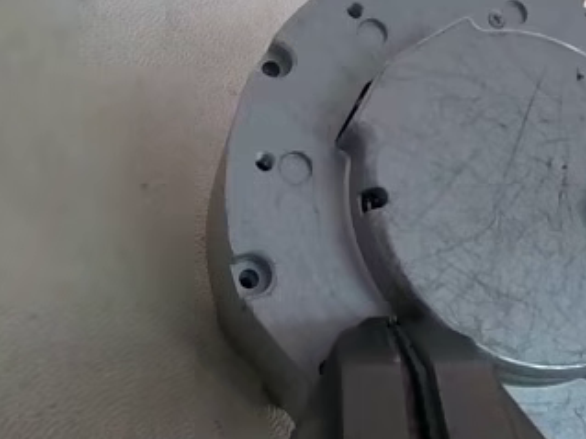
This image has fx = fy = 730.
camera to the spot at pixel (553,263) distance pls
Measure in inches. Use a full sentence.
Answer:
The distance between the lens and the spot at pixel (553,263) is 4.4 inches.
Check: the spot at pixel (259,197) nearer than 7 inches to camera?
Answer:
Yes
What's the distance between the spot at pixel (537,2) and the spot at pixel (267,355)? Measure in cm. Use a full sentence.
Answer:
Taking depth into account, the spot at pixel (537,2) and the spot at pixel (267,355) are 8.5 centimetres apart.
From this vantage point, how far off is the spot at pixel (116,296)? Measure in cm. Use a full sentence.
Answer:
In camera coordinates, the spot at pixel (116,296) has a depth of 12.4 centimetres.
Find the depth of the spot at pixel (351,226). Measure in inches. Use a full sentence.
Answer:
From where the picture was taken, the spot at pixel (351,226) is about 4.3 inches away.
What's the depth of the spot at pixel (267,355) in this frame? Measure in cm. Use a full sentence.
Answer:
The camera is separated from the spot at pixel (267,355) by 10.2 centimetres.
